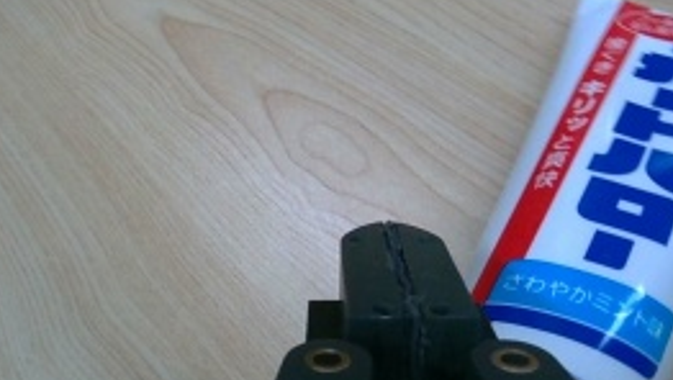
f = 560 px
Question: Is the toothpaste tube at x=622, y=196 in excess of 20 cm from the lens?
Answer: no

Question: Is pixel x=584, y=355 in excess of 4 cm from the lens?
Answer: yes

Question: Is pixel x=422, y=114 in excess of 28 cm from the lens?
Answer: no

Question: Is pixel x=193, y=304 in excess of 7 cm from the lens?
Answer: yes

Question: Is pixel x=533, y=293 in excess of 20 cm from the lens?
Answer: no

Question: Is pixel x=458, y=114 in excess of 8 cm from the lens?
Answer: yes

